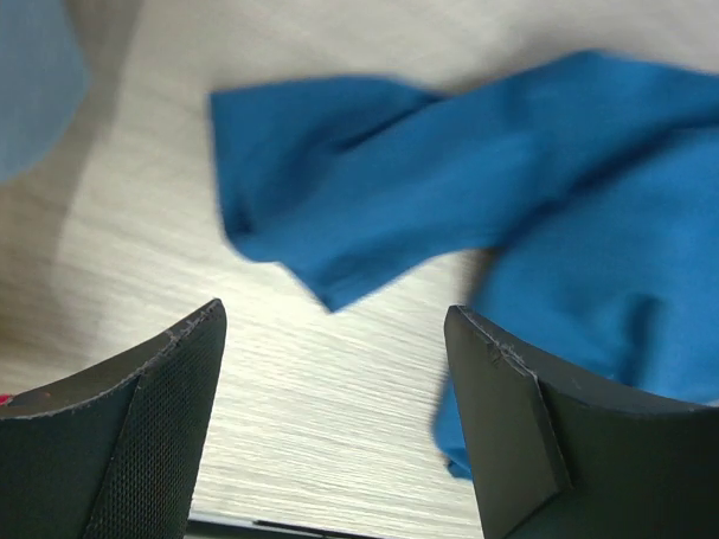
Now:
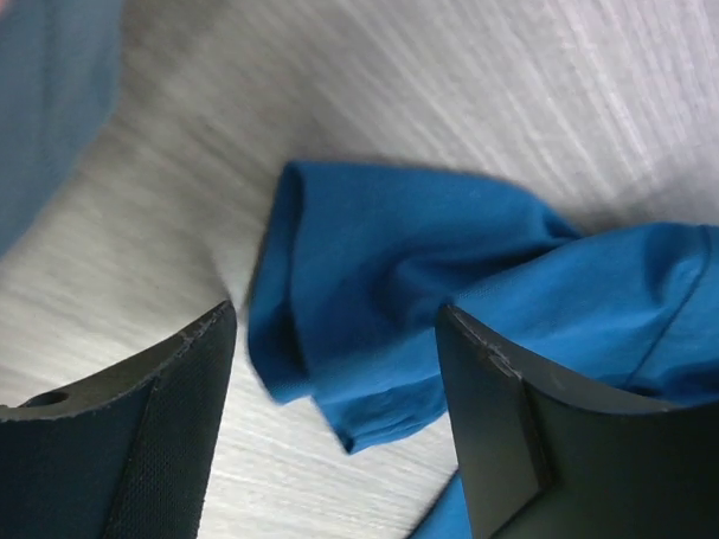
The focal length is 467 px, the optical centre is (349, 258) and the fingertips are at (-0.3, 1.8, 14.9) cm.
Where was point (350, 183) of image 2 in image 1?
[260, 96]
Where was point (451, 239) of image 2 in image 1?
[342, 120]
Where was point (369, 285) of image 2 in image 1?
[292, 164]
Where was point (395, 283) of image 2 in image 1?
[309, 163]
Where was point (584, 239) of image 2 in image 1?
[443, 101]
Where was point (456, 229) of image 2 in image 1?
[343, 112]
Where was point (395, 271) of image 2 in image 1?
[307, 156]
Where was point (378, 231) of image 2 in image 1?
[286, 130]
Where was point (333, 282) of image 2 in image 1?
[265, 168]
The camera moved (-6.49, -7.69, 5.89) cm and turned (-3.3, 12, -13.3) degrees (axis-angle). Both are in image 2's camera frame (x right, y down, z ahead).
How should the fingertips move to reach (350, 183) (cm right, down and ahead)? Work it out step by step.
In image 1: (260, 96)
Lens distortion: small
Corrected for the turn = (260, 96) rotated by (3.3, -12, 13.3) degrees = (198, 26)
Shift in y = 26 - 183 = -157 px
Pixels from centre = 26 - 258 = -232 px
Depth = (focal length · move down - pixels from centre · move ahead) / shift = (467 · (-7.69) - (-232) · 5.89) / (-157) = (-3591.23 - (-1366.48)) / (-157) = -2224.75 / (-157) = 14.2 cm
Right of the camera = (x - centre x) · depth / focal length = (350 - 349) · 14.2 / 467 = 0.0 cm
Down from the camera = (y - centre y) · depth / focal length = (183 - 258) · 14.2 / 467 = -2.3 cm
From the fingertips = (right, down, depth) - fingertips = (0.0, -2.3, 14.2) - (-0.3, 1.8, 14.9) = (0.3, -4.1, -0.7) cm
Between the fingers? no
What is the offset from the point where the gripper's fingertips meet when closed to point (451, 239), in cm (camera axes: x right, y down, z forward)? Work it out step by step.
In image 1: (342, 120)
Lens distortion: small
Corrected for the turn = (342, 120) rotated by (3.3, -12, 13.3) degrees = (279, 78)
Shift in x = 279 - 451 = -172 px
Pixels from centre = 279 - 349 = -70 px
Depth = (focal length · move right - pixels from centre · move ahead) / shift = (467 · (-6.49) - (-70) · 5.89) / (-172) = (-3030.83 - (-412.3)) / (-172) = -2618.53 / (-172) = 15.2 cm
Right of the camera = (x - centre x) · depth / focal length = (451 - 349) · 15.2 / 467 = 3.3 cm
Down from the camera = (y - centre y) · depth / focal length = (239 - 258) · 15.2 / 467 = -0.6 cm
From the fingertips = (right, down, depth) - fingertips = (3.3, -0.6, 15.2) - (-0.3, 1.8, 14.9) = (3.6, -2.4, 0.3) cm
Between the fingers? no
